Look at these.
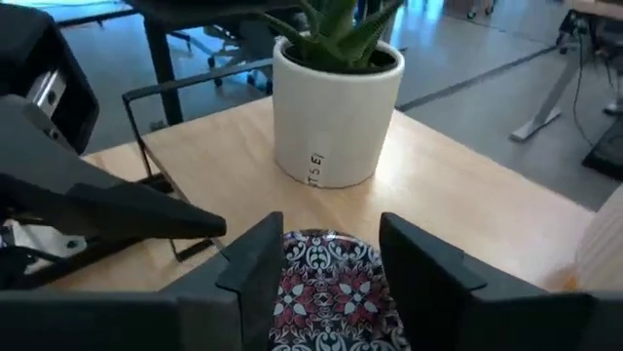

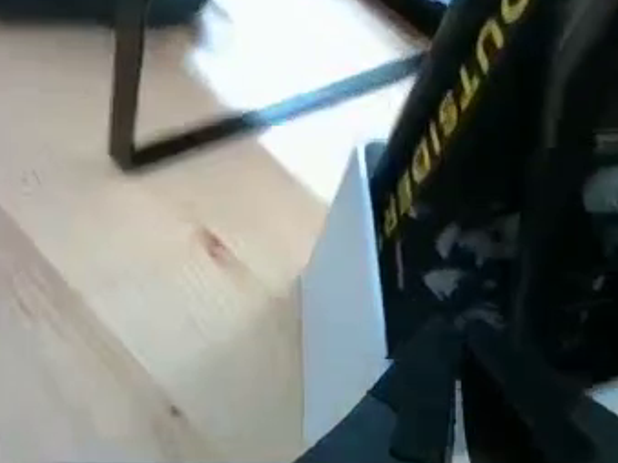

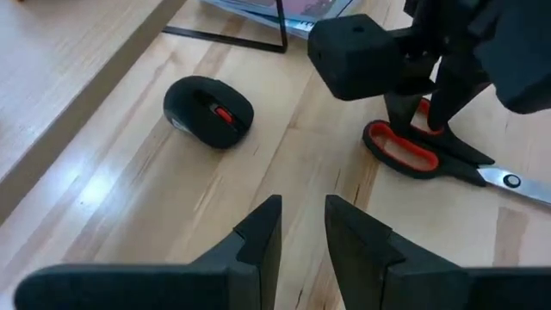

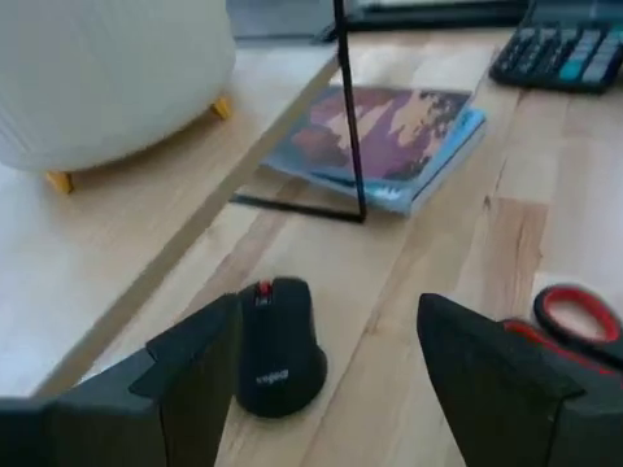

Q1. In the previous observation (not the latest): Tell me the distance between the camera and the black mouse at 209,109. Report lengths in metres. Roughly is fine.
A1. 0.26

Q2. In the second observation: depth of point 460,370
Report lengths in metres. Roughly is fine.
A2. 0.09

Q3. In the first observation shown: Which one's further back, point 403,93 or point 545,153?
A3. point 403,93

